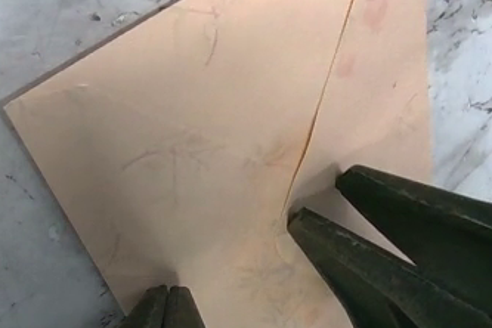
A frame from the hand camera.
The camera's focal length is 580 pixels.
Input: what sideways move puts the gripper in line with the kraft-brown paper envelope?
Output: 0.003 metres to the right
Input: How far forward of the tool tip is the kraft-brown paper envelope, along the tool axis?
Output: 0.019 metres
